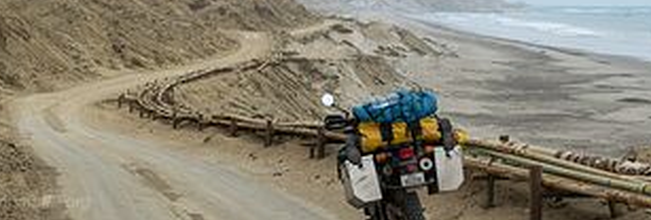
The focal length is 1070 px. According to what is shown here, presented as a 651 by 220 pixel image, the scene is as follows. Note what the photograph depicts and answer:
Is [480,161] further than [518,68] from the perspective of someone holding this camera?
No

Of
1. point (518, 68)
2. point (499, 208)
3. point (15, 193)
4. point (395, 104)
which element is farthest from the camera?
point (518, 68)

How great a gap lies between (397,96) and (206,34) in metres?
62.3

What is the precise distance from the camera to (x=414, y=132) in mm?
10154

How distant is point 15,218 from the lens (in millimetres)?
12746

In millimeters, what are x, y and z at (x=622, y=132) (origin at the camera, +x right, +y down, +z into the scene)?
(9454, 717, 33680)

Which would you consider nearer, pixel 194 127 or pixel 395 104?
pixel 395 104

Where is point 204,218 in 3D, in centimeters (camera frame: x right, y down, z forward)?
(-144, 131, 1304)

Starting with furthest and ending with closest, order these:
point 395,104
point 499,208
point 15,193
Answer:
point 15,193 → point 499,208 → point 395,104

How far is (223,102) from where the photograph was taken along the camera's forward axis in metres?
39.5

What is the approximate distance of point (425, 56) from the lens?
7382 cm

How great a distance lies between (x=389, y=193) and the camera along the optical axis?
10.4 meters

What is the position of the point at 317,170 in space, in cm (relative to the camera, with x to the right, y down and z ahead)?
(-13, 98, 1742)

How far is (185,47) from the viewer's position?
64.3 metres

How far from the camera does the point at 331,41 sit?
76.9 metres

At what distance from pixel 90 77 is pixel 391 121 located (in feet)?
131

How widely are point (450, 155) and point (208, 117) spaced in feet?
51.5

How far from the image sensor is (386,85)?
5284 cm

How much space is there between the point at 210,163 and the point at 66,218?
6.77 m

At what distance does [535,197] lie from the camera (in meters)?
11.1

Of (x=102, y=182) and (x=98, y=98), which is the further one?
(x=98, y=98)

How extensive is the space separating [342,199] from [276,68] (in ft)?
113

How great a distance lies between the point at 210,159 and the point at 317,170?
394cm
